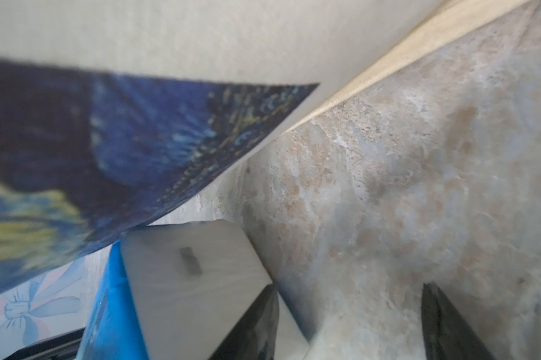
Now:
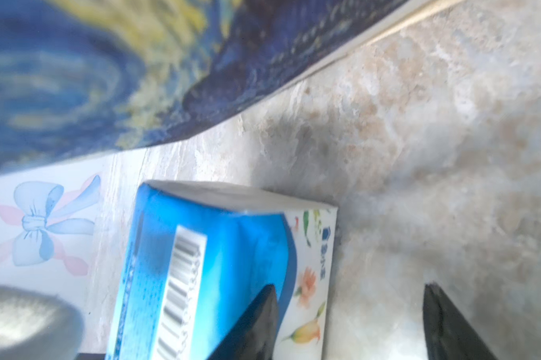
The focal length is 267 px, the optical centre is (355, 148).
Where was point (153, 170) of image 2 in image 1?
hidden
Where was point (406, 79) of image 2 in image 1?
[318, 163]
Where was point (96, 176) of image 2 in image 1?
hidden
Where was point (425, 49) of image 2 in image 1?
[329, 136]
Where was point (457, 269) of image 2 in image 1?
[364, 343]
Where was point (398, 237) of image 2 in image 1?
[320, 312]
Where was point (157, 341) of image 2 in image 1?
out of view
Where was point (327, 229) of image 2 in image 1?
hidden
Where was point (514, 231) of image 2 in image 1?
[401, 305]
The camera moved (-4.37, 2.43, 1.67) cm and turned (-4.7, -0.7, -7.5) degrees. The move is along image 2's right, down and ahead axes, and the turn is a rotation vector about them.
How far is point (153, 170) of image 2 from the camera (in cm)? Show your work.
Match in image 1: hidden, so can't triangulate
Estimated depth ≈ 34.0 cm
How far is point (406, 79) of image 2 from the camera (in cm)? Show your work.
Match in image 1: (318, 163)
Lens distortion: small
Corrected for the turn = (318, 163) rotated by (4.7, 0.7, 7.5) degrees = (321, 136)
Parallax in x = 321 - 406 = -85 px
Pixels from centre = 321 - 355 = -34 px
Depth = (focal length × move right - pixels from centre × move ahead) / parallax = (267 × (-4.37) - (-34) × 1.67) / (-85) = (-1166.79 - (-56.78)) / (-85) = -1110.01 / (-85) = 13.1 cm
